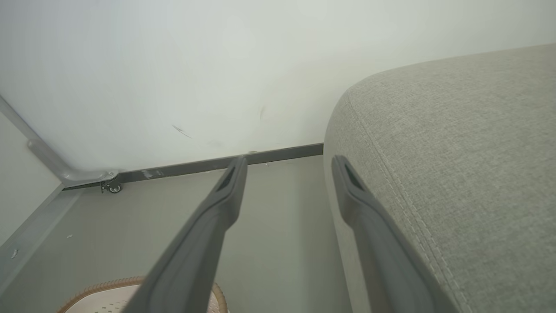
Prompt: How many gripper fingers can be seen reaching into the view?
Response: Two fingers

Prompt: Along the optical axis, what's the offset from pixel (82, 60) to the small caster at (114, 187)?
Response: 9.3 in

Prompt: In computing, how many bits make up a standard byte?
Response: Eight bits

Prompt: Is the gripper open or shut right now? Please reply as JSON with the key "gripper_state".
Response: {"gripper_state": "open"}

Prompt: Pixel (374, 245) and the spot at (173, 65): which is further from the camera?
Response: the spot at (173, 65)

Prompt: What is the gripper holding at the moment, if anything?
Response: The gripper isn't holding anything.

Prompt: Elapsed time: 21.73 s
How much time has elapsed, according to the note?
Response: The elapsed time is 21.73 s.

